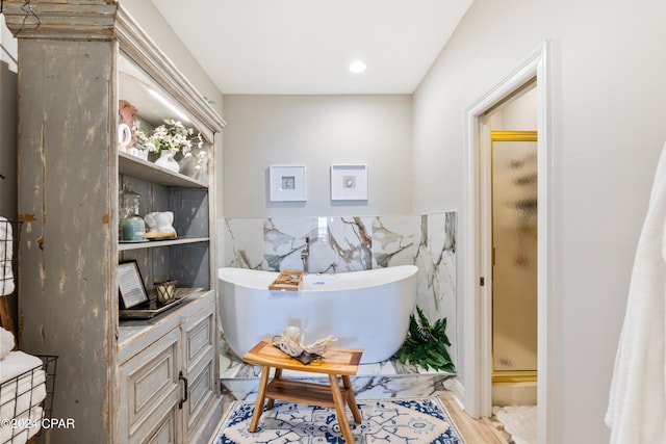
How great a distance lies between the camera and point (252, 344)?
91.5 inches

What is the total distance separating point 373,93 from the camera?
3.27 meters

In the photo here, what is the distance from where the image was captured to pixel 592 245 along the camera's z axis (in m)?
1.10

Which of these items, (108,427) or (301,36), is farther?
(301,36)

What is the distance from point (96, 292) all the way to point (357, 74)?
8.70ft

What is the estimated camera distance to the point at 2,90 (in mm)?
1009

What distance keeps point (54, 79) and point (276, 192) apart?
2.28 metres

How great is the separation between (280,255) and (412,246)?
4.68 ft

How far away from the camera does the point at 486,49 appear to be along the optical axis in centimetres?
179

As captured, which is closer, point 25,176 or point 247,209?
point 25,176

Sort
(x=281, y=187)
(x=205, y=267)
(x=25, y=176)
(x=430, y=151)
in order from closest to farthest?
(x=25, y=176)
(x=205, y=267)
(x=430, y=151)
(x=281, y=187)

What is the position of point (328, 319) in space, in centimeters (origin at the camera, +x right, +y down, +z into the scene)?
(-4, 75, 235)

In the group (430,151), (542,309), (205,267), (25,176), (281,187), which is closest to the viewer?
(25,176)

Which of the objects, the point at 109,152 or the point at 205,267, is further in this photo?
the point at 205,267

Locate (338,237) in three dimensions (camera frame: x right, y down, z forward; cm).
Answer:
(6, 17, 329)

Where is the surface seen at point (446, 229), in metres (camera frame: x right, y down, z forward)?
(0.89, 0.06, 2.37)

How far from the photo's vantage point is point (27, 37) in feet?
3.27

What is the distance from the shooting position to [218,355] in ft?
6.72

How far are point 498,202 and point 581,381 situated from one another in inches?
51.8

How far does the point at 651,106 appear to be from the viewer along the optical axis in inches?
35.1

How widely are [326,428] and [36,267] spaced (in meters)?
1.70

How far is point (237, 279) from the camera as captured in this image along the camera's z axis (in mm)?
2951

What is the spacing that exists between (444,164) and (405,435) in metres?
1.88
